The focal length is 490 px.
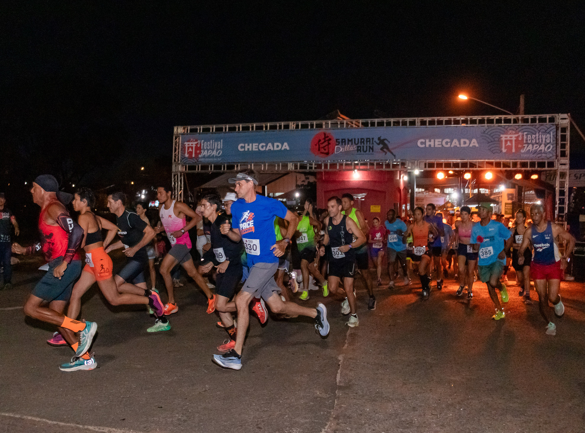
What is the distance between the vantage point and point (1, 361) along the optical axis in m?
5.31

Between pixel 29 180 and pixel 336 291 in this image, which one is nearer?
pixel 336 291

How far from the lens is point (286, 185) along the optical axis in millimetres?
31609

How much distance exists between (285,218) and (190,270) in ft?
8.59

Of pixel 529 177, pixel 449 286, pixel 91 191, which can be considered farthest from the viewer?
pixel 529 177

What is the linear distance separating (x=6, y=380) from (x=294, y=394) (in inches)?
109

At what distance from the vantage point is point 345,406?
4203 mm

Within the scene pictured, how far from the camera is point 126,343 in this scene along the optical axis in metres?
6.12

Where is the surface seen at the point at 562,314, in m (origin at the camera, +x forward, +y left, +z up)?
(7.32, -4.00, -1.45)

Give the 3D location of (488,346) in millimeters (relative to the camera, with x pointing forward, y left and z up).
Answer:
(6062, -2403, -1596)

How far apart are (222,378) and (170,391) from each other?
562mm

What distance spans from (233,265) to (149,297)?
1.25 metres

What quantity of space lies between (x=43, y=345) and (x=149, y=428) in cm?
295

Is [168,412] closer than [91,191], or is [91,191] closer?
[168,412]

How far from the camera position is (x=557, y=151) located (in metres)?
12.2

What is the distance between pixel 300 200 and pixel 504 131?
1261cm

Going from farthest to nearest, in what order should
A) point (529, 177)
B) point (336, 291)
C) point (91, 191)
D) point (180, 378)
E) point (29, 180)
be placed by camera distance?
point (29, 180), point (529, 177), point (336, 291), point (91, 191), point (180, 378)

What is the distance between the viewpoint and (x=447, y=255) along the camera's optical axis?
13117 millimetres

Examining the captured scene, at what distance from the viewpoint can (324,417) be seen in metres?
3.98

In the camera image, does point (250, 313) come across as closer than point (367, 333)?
No

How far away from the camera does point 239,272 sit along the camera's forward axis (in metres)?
6.04

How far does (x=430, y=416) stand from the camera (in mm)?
4004

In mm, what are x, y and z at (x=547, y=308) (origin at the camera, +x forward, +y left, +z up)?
(7004, -3621, -1299)
